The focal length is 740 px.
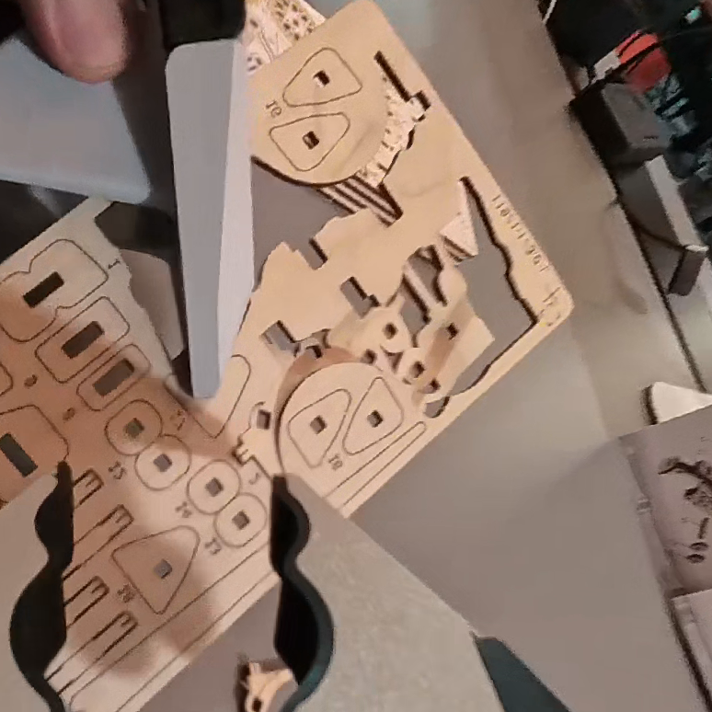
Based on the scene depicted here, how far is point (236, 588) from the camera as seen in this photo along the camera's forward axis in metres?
0.158

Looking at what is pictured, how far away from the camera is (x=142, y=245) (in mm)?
169

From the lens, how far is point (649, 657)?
1.176 feet

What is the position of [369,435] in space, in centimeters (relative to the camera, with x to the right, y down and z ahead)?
(0.1, 1.9, 17.6)

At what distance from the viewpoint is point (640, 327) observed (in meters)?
0.573

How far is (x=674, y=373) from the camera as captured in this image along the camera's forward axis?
0.583m

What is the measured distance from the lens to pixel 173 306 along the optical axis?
16.6 centimetres

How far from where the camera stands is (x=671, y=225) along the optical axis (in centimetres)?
76.1

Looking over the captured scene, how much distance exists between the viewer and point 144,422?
0.156 metres

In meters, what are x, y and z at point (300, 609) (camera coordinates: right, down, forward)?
(-0.008, 0.035, 0.099)

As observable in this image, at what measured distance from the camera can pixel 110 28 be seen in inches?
5.89
